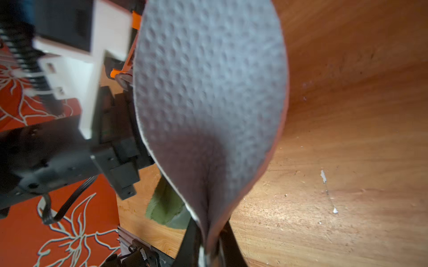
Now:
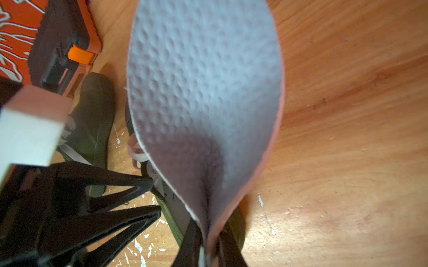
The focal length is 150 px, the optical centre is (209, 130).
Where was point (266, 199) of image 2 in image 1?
[331, 175]
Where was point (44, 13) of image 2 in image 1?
out of view
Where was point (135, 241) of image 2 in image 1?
hidden
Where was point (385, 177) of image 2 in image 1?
out of view
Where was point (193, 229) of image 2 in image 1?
on the gripper
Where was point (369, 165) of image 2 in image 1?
out of view
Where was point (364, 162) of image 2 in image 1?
out of view
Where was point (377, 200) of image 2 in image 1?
out of view
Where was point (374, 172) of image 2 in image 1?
out of view
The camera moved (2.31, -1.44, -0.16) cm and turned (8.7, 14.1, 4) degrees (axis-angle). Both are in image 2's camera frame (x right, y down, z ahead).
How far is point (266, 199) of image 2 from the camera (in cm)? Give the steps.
Same point in image 1: (331, 175)
Lens distortion: small
Without the rotation = (331, 175) rotated by (-8.7, -14.1, -4) degrees = (286, 185)
Shift in x = 286 - 266 = 20 px
Pixels from centre = 286 - 209 = 77 px
Depth = (focal length * move right - pixels from centre * move ahead) / shift = (150 * 2.31 - 77 * (-0.16)) / 20 = (346.5 - (-12.32)) / 20 = 358.82 / 20 = 17.9 cm
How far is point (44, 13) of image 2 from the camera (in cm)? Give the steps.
Same point in image 1: out of view, so can't triangulate
Estimated depth ~ 40.4 cm
